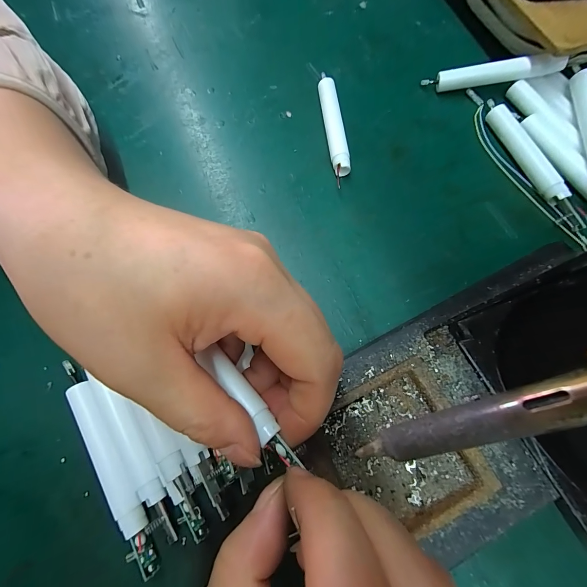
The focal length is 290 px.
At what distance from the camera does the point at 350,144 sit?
0.209m

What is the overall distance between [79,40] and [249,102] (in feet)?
0.573

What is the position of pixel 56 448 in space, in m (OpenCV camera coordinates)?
(-0.129, 0.084, 0.160)

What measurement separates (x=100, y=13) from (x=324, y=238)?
12.03 inches

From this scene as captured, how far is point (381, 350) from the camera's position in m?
0.159

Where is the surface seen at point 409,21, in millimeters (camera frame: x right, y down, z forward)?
(97, -229, 246)

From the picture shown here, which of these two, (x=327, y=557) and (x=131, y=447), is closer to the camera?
(x=327, y=557)

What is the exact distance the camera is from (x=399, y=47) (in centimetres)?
24.1

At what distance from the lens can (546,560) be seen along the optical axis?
0.139 metres

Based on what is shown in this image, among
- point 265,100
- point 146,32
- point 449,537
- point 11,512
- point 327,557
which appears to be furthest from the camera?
point 146,32

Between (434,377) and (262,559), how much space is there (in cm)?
11.1

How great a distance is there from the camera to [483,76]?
0.692 feet

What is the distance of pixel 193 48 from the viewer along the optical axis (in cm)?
24.8

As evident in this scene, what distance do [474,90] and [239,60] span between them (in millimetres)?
187

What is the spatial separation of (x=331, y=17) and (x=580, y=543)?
0.393m

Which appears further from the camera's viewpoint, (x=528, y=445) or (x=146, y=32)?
(x=146, y=32)

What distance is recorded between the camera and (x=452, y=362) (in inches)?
6.14

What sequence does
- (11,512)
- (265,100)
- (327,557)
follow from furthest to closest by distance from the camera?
(265,100) > (11,512) > (327,557)

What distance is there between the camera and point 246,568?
0.300 ft

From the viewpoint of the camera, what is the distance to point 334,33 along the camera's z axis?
0.247m

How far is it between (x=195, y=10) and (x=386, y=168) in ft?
0.771

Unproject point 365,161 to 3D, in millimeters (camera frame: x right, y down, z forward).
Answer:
(52, -94, 208)

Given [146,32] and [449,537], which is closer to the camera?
[449,537]
